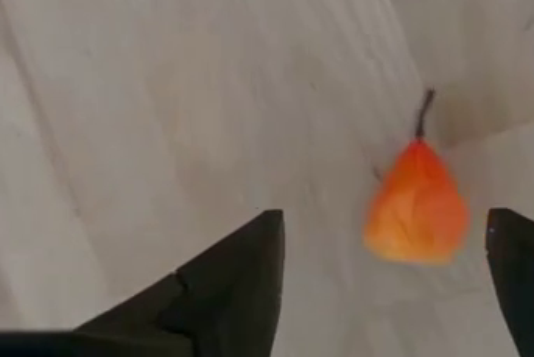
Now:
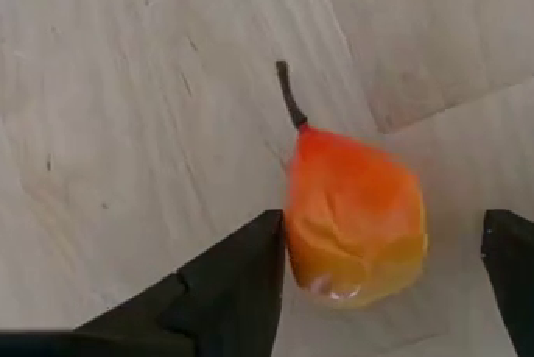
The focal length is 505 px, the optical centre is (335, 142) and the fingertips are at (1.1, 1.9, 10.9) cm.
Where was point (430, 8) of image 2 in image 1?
[482, 59]
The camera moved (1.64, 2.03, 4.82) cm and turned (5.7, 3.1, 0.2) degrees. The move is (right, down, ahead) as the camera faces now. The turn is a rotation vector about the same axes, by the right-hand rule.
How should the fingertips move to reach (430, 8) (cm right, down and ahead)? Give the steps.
Match in image 1: (482, 59)
Lens distortion: small
With the camera's turn undone = (482, 59) rotated by (-5.7, -3.1, -0.2) degrees = (451, 110)
Parallax in y = 110 - 8 = 102 px
Pixels from centre = 110 - 142 = -32 px
Depth = (focal length * move down - pixels from centre * move ahead) / parallax = (505 * 2.03 - (-32) * 4.82) / 102 = (1025.15 - (-154.24)) / 102 = 1179.39 / 102 = 11.6 cm
Right of the camera = (x - centre x) * depth / focal length = (430 - 335) * 11.6 / 505 = 2.2 cm
Down from the camera = (y - centre y) * depth / focal length = (8 - 142) * 11.6 / 505 = -3.1 cm
Offset = (right, down, depth) - fingertips = (2.2, -3.1, 11.6) - (1.1, 1.9, 10.9) = (1.1, -5.0, 0.7) cm
Between the fingers? no
